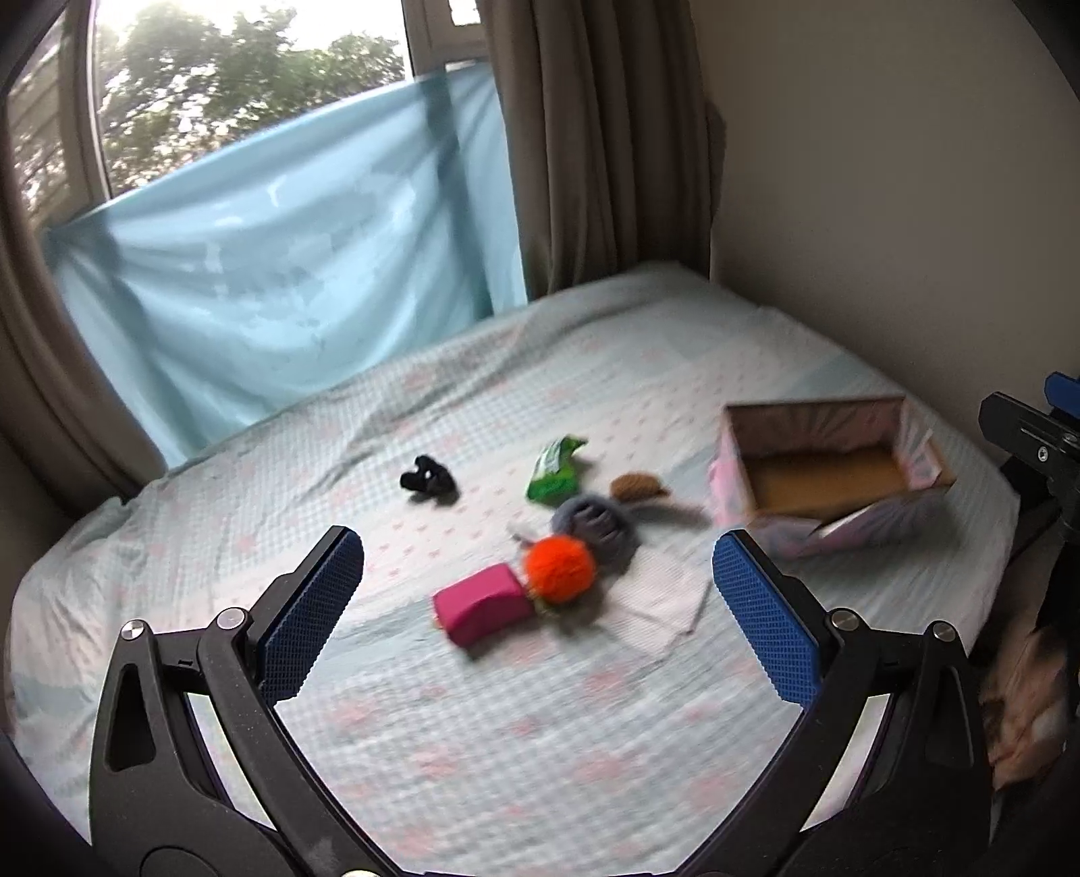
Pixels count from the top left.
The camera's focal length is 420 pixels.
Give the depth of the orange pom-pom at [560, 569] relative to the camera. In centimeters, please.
42 cm.
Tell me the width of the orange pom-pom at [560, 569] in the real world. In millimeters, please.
79 mm.
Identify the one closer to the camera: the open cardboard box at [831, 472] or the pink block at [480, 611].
The pink block.
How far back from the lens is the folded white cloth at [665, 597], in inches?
16 in.
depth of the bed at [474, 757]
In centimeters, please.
30 cm.
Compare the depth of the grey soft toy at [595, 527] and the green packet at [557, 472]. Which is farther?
The green packet.
